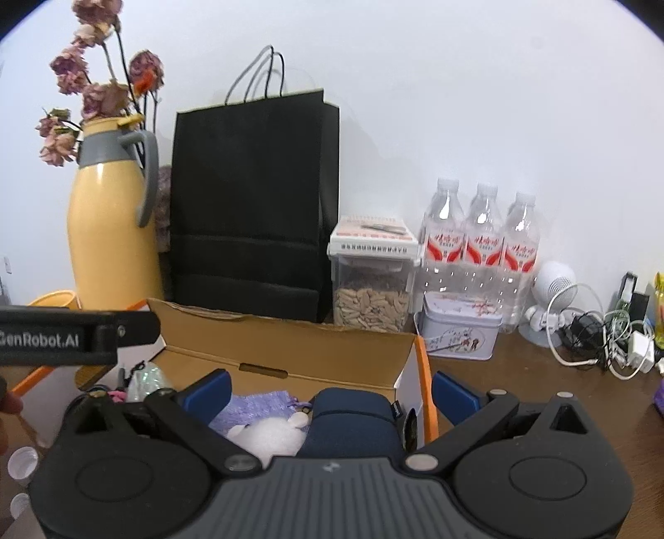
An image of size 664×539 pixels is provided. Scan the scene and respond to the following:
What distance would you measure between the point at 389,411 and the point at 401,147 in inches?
14.98

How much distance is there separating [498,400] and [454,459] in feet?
0.116

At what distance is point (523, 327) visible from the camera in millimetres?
444

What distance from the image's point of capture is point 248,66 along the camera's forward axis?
412 mm

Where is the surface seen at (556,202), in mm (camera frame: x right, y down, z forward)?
(368, -160, 392)

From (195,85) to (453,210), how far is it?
51.8 cm

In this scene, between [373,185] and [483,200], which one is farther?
[373,185]

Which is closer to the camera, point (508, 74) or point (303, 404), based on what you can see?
point (303, 404)

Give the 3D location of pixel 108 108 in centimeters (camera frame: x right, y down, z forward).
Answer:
(-32.7, -28.0, 29.4)

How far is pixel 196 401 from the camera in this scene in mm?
96

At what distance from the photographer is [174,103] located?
45.7 cm

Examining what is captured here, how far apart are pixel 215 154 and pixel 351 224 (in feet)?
0.724

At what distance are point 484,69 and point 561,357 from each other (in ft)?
1.533

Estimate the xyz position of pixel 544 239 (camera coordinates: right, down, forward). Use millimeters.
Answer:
(352, -100, 418)

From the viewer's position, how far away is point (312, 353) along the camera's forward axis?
0.317 meters

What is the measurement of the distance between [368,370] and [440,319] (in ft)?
0.401

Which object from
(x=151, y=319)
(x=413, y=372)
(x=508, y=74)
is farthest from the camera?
(x=508, y=74)

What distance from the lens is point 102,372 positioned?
0.813 feet

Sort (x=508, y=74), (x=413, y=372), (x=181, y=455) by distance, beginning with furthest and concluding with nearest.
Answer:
(x=508, y=74) → (x=413, y=372) → (x=181, y=455)

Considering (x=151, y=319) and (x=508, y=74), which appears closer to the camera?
(x=151, y=319)

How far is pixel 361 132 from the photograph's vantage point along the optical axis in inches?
16.86

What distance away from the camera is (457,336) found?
0.369m

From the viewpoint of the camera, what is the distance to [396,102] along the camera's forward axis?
0.398m
